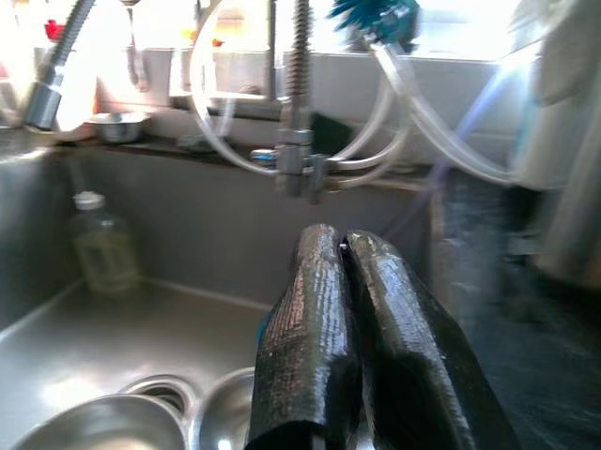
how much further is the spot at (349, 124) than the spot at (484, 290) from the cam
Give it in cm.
about 22 cm

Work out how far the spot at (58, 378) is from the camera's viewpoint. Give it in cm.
about 46 cm

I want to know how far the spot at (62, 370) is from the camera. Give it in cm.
about 47 cm

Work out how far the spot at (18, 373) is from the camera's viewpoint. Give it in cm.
about 46 cm

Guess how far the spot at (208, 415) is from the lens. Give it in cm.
about 39 cm

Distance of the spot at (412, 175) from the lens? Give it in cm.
about 42 cm

